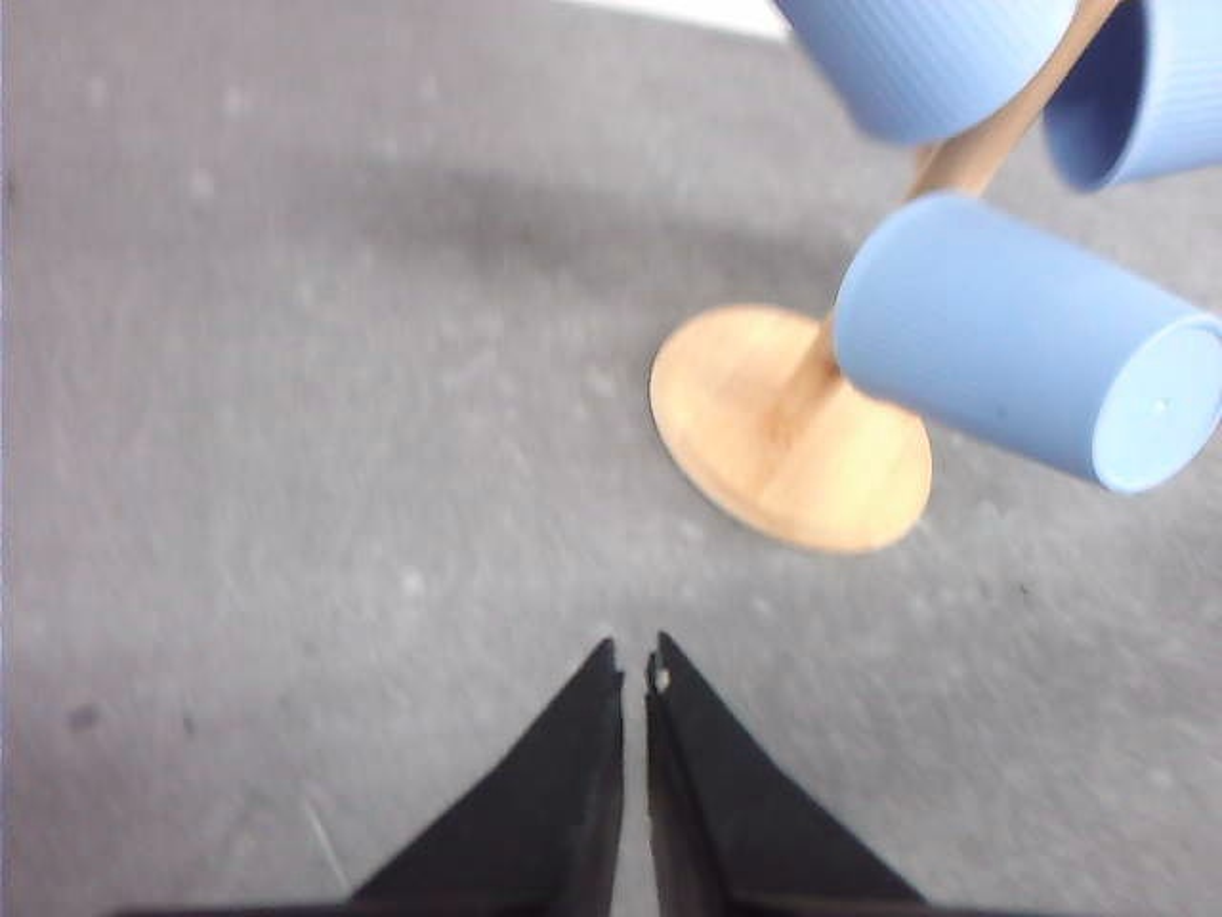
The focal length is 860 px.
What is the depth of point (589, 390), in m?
0.423
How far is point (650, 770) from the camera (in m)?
0.105
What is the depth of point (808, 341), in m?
0.482
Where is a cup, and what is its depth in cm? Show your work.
Pixel: (982, 323)
Edge pixels: (994, 441), (1072, 244)
Size in pixels = sqrt((1072 - 994)^2 + (441 - 244)^2) = 212 px
Real size ≈ 6.9 cm
Distance = focal length * real size / size in pixels = 860 * 6.9 / 212 = 28.0 cm
